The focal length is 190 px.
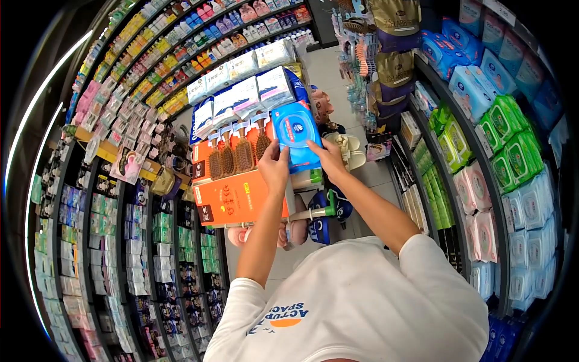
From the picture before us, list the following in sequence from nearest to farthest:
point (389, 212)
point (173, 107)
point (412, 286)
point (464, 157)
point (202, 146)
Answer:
point (412, 286)
point (389, 212)
point (464, 157)
point (202, 146)
point (173, 107)

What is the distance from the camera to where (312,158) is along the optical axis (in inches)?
17.97

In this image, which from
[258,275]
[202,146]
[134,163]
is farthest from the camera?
[134,163]

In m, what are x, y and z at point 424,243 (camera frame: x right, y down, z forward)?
(0.246, 0.105, 0.262)

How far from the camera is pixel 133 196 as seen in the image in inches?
39.14

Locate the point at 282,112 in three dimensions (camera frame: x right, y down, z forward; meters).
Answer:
(-0.023, -0.205, 0.492)

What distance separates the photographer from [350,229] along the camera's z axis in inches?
54.26

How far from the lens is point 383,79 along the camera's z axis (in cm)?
55.0

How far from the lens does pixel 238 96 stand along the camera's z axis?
22.00 inches

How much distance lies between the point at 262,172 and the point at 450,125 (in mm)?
698

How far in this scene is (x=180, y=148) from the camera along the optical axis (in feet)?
4.690

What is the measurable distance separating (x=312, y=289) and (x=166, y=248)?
1.284m

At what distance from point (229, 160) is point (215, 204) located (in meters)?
0.168

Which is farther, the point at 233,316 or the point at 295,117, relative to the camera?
the point at 295,117

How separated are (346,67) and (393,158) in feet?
2.425

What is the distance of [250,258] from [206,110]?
1.859 ft

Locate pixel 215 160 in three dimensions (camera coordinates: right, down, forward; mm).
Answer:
(-264, -91, 612)

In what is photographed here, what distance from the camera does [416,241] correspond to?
27.2cm

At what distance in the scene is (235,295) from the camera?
30.5 cm

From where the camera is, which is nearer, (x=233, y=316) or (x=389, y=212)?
(x=233, y=316)

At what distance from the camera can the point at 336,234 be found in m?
1.372

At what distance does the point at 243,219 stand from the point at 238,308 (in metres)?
0.352

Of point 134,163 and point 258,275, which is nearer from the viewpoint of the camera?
point 258,275
